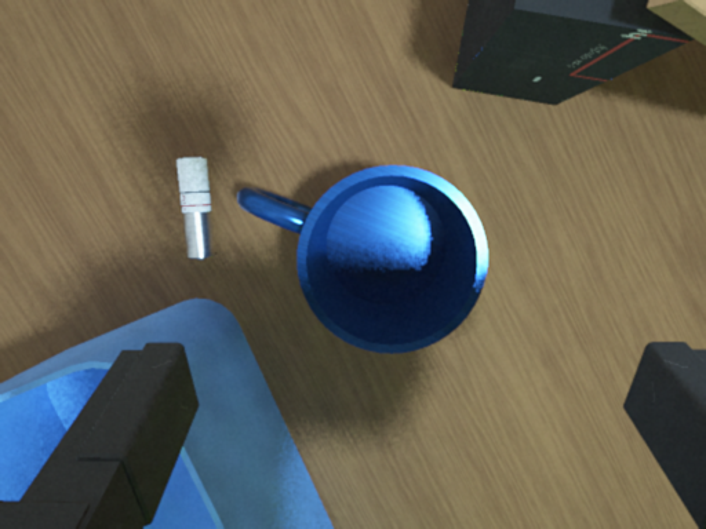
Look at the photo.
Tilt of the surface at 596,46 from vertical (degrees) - 0°
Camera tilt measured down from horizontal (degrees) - 81°
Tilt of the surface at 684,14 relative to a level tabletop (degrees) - 90°
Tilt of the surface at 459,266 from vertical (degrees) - 3°
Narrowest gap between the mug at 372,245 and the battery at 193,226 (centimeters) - 3.0 centimeters
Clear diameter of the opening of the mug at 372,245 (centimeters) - 6.7 centimeters
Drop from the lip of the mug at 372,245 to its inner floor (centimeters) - 5.9 centimeters
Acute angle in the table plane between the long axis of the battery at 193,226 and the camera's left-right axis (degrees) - 87°
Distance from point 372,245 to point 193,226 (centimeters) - 9.1 centimeters
